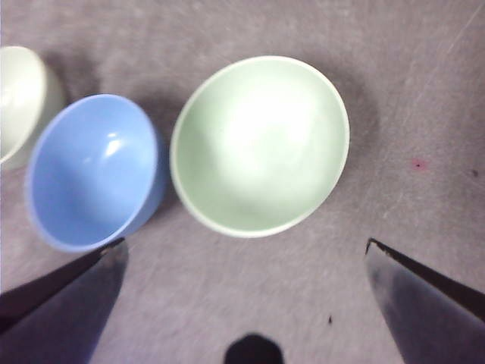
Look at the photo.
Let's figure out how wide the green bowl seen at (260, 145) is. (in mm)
Around 139 mm

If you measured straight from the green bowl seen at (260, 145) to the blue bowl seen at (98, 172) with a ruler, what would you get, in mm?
Around 172 mm

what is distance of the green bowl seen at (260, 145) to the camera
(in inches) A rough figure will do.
Around 12 in

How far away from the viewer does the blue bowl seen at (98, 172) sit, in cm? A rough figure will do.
Around 35 cm

